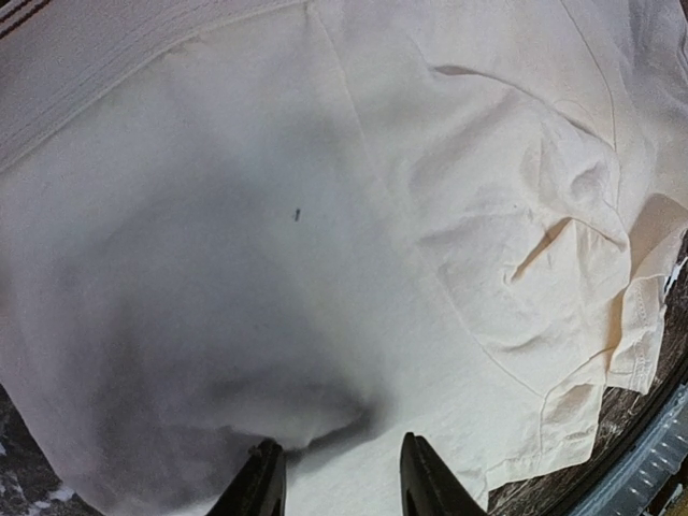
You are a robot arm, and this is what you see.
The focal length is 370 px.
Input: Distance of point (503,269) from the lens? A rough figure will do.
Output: about 4 inches
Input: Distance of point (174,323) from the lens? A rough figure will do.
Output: about 3 inches
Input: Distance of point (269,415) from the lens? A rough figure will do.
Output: about 4 inches
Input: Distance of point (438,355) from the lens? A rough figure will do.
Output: about 4 inches
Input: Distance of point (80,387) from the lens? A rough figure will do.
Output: about 3 inches
